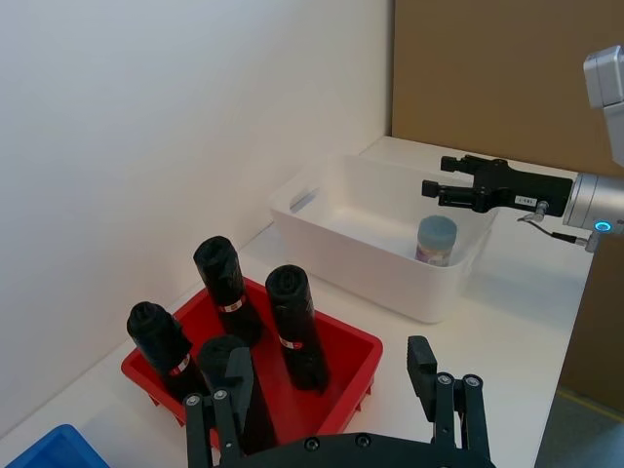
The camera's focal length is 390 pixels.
Planning a pinch grasp: is one of the black blocks narrower than the 0.77 inches finger gap? Reply YES or NO.
=> NO
distance camera the small white tag
Use inches. No need to be exact. Number only.
=> 16
